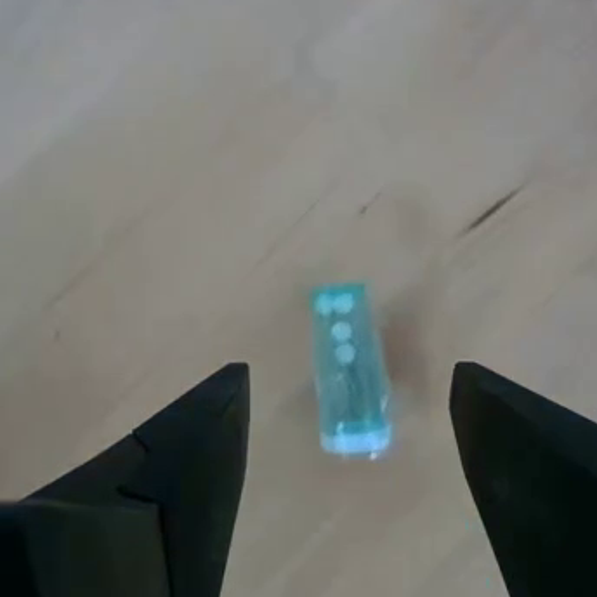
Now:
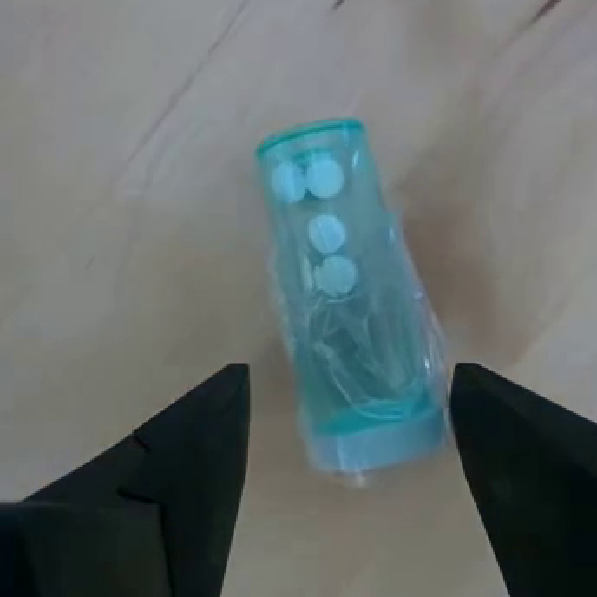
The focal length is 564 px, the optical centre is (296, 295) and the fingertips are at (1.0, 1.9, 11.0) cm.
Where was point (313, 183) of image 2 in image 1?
[336, 305]
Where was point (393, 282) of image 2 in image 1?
[373, 360]
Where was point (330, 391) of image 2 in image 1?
[337, 413]
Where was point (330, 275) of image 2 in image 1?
[342, 353]
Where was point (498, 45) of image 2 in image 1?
[449, 240]
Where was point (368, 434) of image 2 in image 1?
[355, 437]
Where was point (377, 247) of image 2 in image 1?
[366, 342]
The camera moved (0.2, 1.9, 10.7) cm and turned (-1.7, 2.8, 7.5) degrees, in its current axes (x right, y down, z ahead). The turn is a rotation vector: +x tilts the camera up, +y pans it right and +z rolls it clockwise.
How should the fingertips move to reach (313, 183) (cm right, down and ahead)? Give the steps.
Same point in image 1: (336, 305)
Lens distortion: small
Corrected for the turn = (336, 305) rotated by (1.7, -2.8, -7.5) degrees = (308, 285)
Parallax in y = 285 - 183 = 102 px
Pixels from centre = 285 - 295 = -10 px
Depth = (focal length × move down - pixels from centre × move ahead) / parallax = (564 × 1.9 - (-10) × 10.7) / 102 = (1071.6 - (-107)) / 102 = 1178.6 / 102 = 11.6 cm
Right of the camera = (x - centre x) × depth / focal length = (313 - 296) × 11.6 / 564 = 0.3 cm
Down from the camera = (y - centre y) × depth / focal length = (183 - 295) × 11.6 / 564 = -2.3 cm
Offset = (right, down, depth) - fingertips = (0.3, -2.3, 11.6) - (1.0, 1.9, 11.0) = (-0.7, -4.2, 0.6) cm
Between the fingers? no
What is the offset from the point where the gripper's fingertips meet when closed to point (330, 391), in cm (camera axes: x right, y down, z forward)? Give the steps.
Same point in image 1: (337, 413)
Lens distortion: small, but the parallax is too slight for a reliable depth
Depth ≈ 11.1 cm
Right of the camera = (x - centre x) × depth / focal length = (330 - 296) × 11.1 / 564 = 0.7 cm
Down from the camera = (y - centre y) × depth / focal length = (391 - 295) × 11.1 / 564 = 1.9 cm
Offset = (right, down, depth) - fingertips = (0.7, 1.9, 11.1) - (1.0, 1.9, 11.0) = (-0.3, 0.0, 0.1) cm
Between the fingers? yes
